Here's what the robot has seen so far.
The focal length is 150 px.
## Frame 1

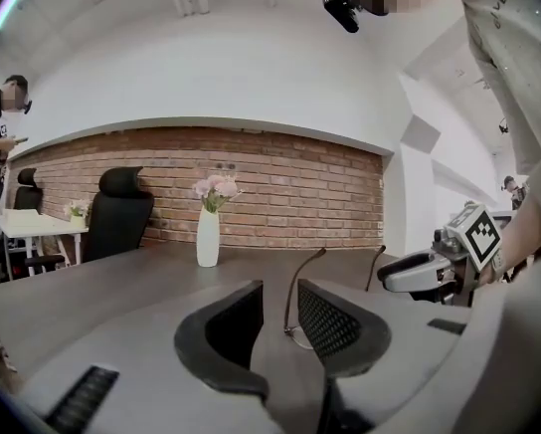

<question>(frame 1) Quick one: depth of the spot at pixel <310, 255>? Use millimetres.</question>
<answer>About 720 mm.</answer>
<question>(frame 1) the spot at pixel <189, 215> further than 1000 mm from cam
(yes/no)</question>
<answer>No.</answer>
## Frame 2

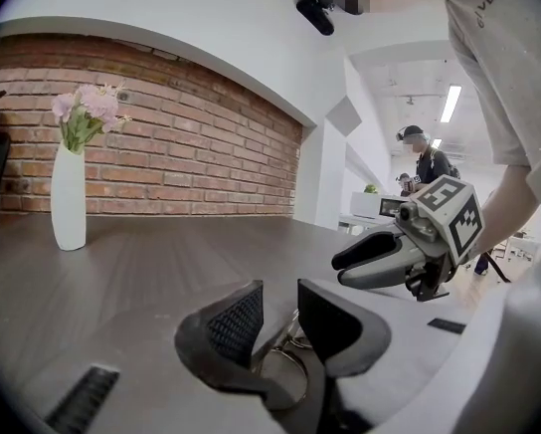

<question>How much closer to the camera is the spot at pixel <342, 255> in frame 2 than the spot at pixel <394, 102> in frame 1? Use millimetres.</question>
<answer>508 mm.</answer>
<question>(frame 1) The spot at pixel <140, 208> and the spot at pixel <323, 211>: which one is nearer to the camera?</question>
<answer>The spot at pixel <140, 208>.</answer>
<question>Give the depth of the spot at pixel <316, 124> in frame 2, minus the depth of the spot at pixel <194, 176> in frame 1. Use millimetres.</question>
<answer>138 mm.</answer>
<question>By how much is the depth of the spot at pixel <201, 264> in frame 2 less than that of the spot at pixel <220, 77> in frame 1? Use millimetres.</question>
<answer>421 mm.</answer>
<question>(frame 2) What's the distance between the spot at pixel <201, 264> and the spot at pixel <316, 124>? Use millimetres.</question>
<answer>About 1124 mm.</answer>
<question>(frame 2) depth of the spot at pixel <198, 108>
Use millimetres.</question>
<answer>About 552 mm.</answer>
